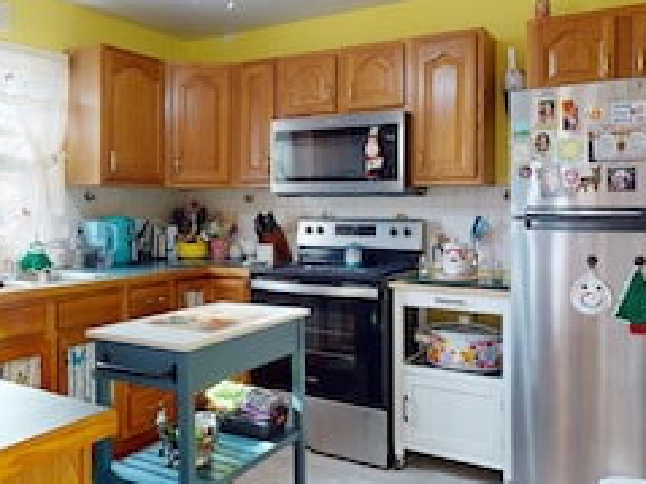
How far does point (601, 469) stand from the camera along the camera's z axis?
2804 millimetres

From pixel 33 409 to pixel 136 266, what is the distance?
2.73 metres

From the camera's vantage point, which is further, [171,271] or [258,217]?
[258,217]

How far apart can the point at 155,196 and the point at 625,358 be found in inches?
112

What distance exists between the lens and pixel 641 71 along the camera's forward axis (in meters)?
2.96

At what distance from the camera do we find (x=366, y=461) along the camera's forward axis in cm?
333

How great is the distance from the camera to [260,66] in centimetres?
388

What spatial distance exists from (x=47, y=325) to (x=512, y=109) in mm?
2188

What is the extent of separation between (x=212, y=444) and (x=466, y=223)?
200 centimetres

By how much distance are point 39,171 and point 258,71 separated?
140cm

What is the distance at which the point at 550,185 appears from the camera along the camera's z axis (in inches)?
111

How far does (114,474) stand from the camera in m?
2.09

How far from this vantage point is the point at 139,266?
3738 mm

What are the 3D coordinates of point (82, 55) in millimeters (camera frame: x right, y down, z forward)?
(-1367, -1053, 3518)

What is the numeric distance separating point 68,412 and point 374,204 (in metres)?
3.00

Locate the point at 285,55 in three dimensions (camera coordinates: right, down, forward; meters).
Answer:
(-0.26, -1.14, 4.02)

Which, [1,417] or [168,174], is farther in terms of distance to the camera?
[168,174]

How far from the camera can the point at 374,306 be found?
3.28 metres

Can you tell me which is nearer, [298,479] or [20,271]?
[298,479]

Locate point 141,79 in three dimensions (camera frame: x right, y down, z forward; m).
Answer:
(-1.10, -0.97, 3.80)

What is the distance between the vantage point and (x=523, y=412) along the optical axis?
2962mm

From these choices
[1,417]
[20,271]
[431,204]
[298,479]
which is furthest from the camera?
[431,204]

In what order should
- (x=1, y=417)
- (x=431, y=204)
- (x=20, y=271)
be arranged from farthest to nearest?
(x=431, y=204) → (x=20, y=271) → (x=1, y=417)
